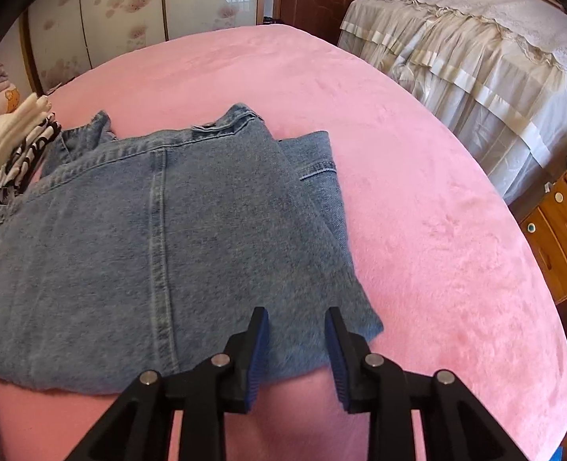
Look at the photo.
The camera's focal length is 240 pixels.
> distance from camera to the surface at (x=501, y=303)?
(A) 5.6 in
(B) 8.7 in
(A) 5.6 in
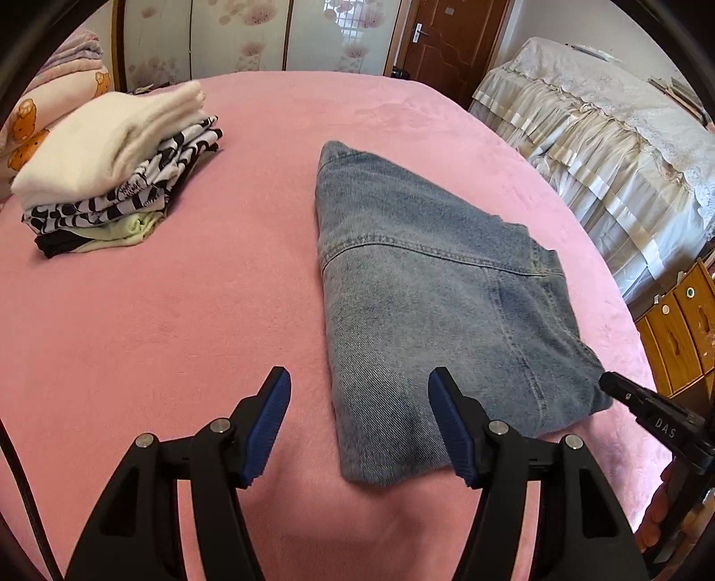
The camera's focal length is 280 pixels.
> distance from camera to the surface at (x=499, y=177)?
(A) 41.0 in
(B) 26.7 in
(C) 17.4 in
(C) 17.4 in
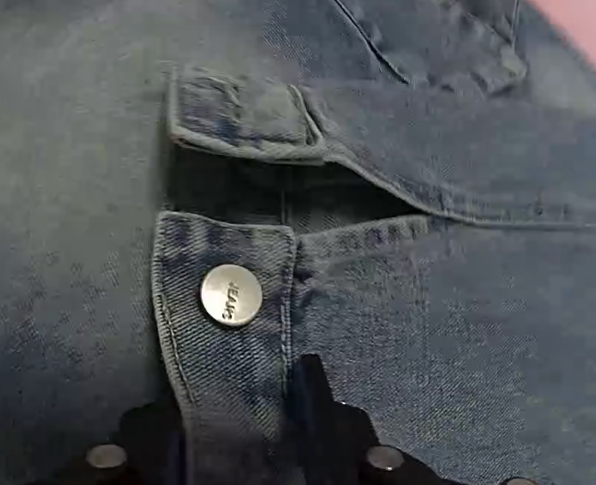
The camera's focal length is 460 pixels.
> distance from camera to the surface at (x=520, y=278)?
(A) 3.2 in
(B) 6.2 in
(B) 6.2 in
